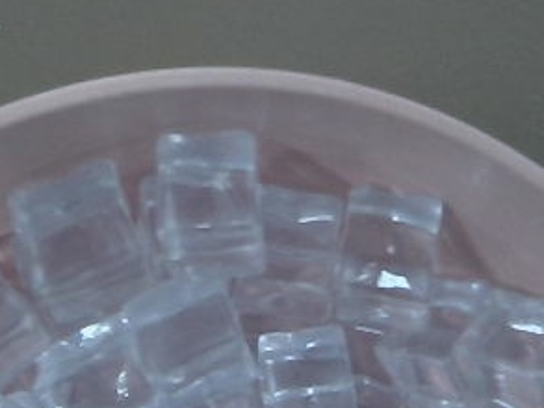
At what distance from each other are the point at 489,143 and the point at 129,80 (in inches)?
2.52

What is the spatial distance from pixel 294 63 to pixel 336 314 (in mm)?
88

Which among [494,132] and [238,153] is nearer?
[238,153]

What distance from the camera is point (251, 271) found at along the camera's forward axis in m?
0.184

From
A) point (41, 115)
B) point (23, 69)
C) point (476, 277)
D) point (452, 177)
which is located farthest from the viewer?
point (23, 69)

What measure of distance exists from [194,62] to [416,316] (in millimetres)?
102

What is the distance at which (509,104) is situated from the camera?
0.260 meters

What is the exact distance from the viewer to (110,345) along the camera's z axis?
185 mm

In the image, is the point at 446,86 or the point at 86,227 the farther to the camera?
the point at 446,86

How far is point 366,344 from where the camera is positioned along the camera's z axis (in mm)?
193

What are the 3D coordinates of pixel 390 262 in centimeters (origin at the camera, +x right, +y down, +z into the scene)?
(2.5, 1.2, 18.7)

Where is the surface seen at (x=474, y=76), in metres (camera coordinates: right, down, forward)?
(0.061, -0.038, 0.259)

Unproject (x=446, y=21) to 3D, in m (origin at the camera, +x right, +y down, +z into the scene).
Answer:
(0.053, -0.055, 0.257)

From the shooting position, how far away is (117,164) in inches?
6.66

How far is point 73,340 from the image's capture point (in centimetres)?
18.4

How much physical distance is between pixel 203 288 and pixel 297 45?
9.5cm

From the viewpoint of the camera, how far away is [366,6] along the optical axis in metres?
0.254

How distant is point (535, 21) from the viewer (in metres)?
0.260

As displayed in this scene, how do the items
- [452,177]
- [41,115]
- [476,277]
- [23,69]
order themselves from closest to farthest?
[41,115] → [452,177] → [476,277] → [23,69]

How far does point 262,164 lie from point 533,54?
0.123 m

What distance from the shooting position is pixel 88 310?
0.183 meters

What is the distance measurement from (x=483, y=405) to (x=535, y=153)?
0.313 ft

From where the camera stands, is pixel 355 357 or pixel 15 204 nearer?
pixel 15 204
